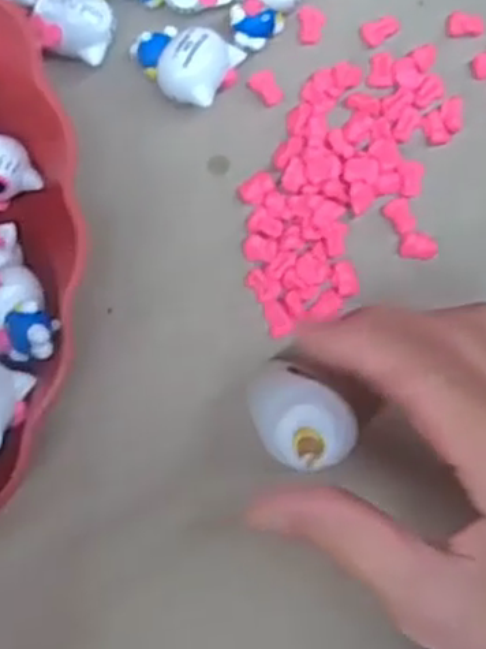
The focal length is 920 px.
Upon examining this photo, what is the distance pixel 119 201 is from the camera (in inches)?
12.10

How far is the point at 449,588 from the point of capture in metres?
0.251

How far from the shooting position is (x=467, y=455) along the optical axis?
0.783 feet

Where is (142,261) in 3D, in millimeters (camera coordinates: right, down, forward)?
(-33, -21, 309)

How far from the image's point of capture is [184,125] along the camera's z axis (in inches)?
12.06

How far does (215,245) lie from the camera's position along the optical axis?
0.310 metres

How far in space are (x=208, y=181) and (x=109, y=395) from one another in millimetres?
76

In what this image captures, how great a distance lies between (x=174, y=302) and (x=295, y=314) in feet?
0.133

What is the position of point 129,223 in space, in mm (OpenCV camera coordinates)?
(-37, -34, 308)

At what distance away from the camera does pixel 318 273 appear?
0.301m

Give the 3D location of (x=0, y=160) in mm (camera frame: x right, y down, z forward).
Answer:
(-72, -49, 279)

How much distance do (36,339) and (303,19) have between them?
5.32 inches

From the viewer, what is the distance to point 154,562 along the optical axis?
1.024 feet

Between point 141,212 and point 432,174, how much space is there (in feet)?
0.322

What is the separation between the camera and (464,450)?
239 millimetres

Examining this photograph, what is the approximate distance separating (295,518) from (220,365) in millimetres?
63

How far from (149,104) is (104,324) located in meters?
0.074

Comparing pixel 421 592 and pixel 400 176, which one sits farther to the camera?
pixel 400 176

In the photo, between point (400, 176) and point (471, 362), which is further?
point (400, 176)

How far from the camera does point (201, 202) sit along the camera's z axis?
309mm
